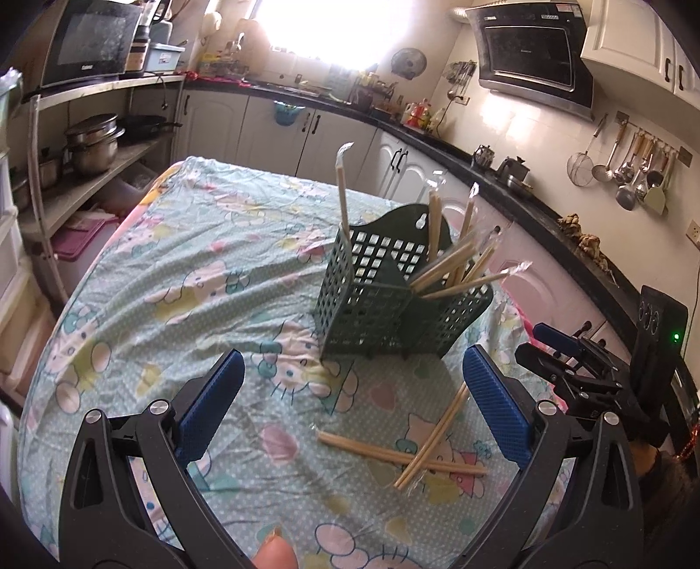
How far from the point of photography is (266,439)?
7.41 inches

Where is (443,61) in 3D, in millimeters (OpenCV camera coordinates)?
(795, -1847, 1621)

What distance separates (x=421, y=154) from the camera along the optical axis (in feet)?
3.586

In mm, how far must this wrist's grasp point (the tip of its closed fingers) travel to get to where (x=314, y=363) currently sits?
148

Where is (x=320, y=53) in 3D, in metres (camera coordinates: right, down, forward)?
(-0.226, -1.729, 1.522)

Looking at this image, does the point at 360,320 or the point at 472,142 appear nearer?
the point at 360,320

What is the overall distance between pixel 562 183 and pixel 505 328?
996mm

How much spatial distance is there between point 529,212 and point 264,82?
1921mm

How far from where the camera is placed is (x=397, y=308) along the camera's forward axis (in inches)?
9.90

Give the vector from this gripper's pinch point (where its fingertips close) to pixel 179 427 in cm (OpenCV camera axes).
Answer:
(-4.9, 0.9, -7.2)

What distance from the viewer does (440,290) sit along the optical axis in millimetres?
268

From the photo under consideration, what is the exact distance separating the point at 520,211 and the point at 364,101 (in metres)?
1.654

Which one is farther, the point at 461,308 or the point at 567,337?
the point at 461,308

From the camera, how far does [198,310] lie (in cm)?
25.3

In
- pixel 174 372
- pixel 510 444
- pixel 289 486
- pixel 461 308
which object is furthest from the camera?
pixel 461 308

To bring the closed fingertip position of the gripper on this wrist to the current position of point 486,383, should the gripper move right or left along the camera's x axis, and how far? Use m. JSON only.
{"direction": "right", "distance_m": 0.053}

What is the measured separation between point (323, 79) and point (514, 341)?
2.099 metres

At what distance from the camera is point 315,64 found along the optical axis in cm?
155.7

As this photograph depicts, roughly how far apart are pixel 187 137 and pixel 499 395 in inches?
70.55

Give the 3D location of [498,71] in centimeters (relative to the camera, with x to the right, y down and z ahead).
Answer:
(89.4, -125.2, 106.8)

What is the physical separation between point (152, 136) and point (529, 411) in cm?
162.7

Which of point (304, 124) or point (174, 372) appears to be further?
point (304, 124)

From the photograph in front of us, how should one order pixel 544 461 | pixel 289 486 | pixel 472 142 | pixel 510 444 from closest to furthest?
pixel 544 461 < pixel 510 444 < pixel 289 486 < pixel 472 142

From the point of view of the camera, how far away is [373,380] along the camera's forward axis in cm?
27.4

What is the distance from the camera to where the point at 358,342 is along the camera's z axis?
0.280 metres

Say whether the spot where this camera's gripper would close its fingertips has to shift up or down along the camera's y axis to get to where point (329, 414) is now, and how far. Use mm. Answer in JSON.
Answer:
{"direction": "down", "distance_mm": 90}

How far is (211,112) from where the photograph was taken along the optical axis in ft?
3.914
